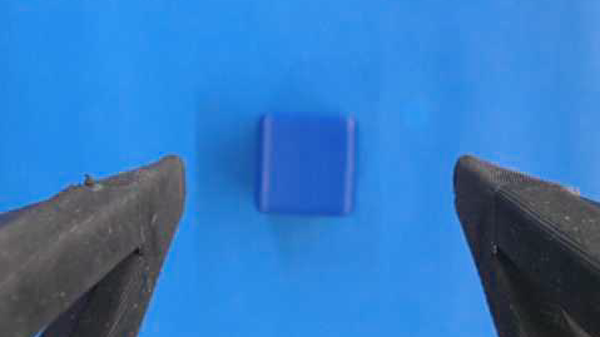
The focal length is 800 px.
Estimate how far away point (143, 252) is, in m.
0.145
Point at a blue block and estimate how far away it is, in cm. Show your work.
Location: (307, 164)
Opposite edges: (306, 113), (306, 214)
Size in pixels = 214 - 113 = 101 px
Physical size: about 4.0 cm
Distance from the camera = focal length * physical size / size in pixels = 800 * 4.0 / 101 = 31.7 cm
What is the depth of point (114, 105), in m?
0.352
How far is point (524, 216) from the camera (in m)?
0.120
